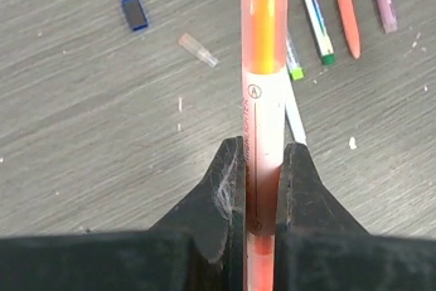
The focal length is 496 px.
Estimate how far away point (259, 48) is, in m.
0.10
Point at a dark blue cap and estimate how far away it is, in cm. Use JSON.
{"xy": [133, 9], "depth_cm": 36.8}
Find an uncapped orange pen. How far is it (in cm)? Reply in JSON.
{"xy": [262, 39], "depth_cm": 10.4}
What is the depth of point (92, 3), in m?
0.37
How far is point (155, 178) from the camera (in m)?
0.36
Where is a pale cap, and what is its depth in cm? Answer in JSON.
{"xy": [198, 49], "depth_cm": 37.8}
